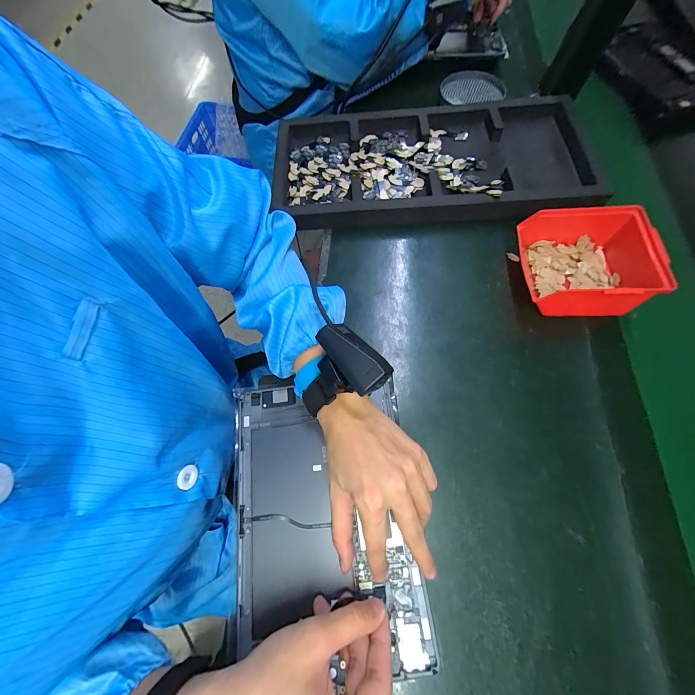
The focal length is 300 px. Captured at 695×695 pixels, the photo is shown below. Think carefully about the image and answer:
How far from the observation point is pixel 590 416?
12.87 inches

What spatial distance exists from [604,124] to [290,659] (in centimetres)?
79.7

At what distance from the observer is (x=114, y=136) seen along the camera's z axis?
18.8cm

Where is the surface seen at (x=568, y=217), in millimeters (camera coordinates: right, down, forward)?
(270, -159, 361)

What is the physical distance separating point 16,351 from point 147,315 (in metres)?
0.065

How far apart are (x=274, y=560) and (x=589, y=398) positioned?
375mm

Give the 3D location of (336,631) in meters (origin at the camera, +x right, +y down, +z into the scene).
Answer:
(-0.008, 0.210, 0.218)

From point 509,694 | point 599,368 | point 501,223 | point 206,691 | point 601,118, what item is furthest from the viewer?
point 601,118

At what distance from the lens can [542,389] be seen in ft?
1.113

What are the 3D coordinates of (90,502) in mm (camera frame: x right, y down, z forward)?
(-166, 100, 191)

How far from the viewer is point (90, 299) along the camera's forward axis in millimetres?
170

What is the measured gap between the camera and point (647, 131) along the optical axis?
0.506 m

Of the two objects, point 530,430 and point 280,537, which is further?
point 530,430

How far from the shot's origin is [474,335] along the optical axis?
1.216 ft

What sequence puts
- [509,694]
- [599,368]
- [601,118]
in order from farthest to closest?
[601,118]
[599,368]
[509,694]

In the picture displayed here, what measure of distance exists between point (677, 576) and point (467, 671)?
210 mm

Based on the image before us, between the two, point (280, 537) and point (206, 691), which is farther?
point (280, 537)

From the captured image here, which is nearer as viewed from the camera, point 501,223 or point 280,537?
point 280,537

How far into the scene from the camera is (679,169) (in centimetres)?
52.8

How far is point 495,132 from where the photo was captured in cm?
46.3

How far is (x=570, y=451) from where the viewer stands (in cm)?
31.6

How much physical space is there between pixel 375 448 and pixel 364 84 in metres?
0.643

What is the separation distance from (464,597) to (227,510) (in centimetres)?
29.9
